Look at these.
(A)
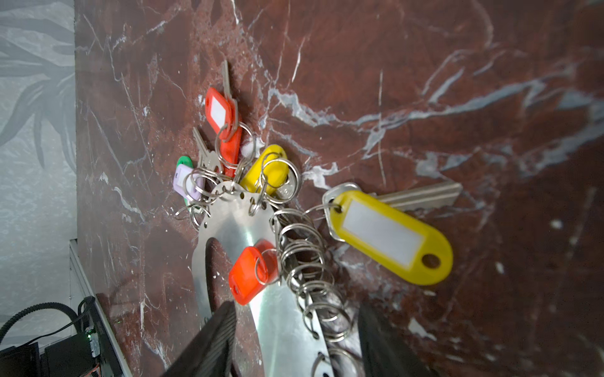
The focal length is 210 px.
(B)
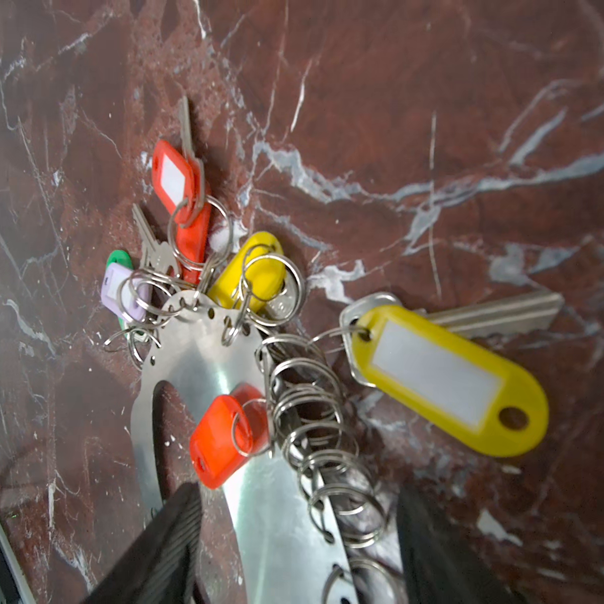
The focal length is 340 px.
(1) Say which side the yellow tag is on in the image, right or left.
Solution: right
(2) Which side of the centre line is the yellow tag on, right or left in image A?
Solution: right
